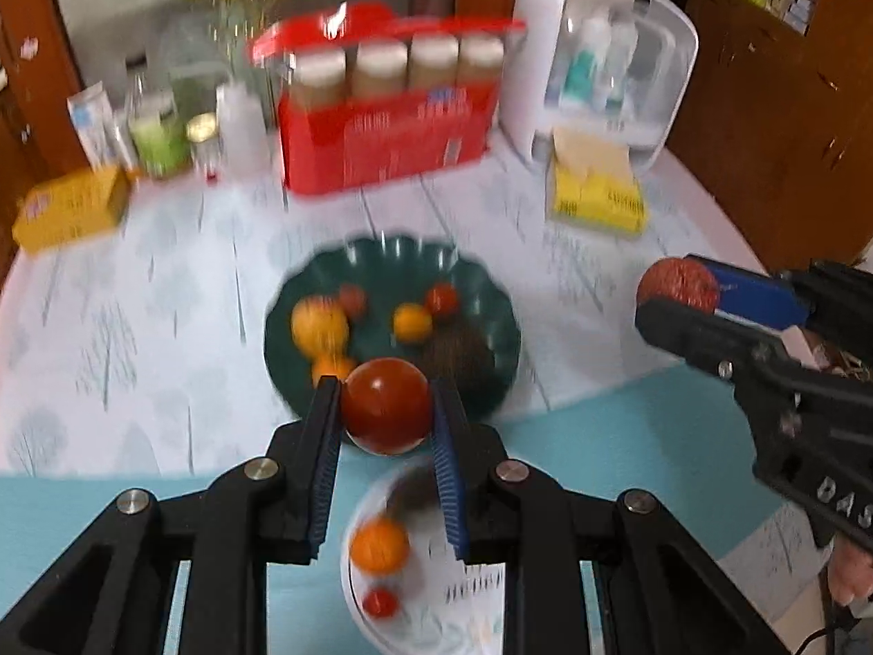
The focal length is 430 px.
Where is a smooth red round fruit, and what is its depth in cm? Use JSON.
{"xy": [385, 404], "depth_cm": 10.8}
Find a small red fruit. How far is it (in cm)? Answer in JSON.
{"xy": [380, 603], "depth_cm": 25.2}
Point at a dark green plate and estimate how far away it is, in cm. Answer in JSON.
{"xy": [492, 299], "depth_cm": 42.1}
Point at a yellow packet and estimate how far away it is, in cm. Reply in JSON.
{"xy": [596, 191], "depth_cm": 47.5}
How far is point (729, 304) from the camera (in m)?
0.121
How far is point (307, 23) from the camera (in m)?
0.379
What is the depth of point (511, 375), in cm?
36.7
